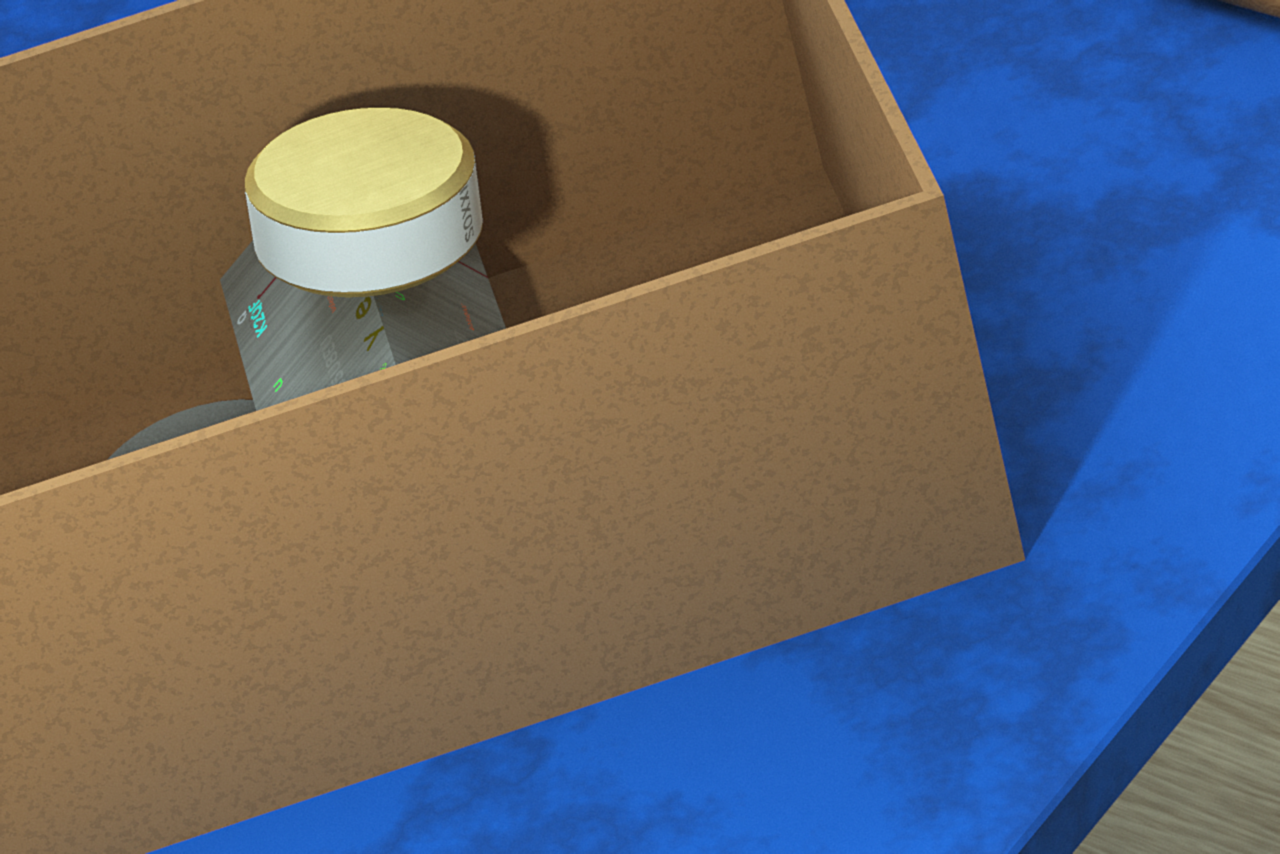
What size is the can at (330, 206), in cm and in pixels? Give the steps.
Real span ≈ 8.3 cm
Edge pixels: (250, 217), (477, 187)
Span in pixels = √((477 − 250)² + (217 − 187)²) = 229 px
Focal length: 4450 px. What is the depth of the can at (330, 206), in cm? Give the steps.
Depth = focal length × real span / span in pixels = 4450 × 8.3 / 229 = 161.3 cm
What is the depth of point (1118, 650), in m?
1.557
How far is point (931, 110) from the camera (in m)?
1.812
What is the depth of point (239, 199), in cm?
173.8
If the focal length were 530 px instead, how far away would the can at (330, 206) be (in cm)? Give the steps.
Depth = focal length × real span / span in pixels = 530 × 8.3 / 229 = 19.2 cm
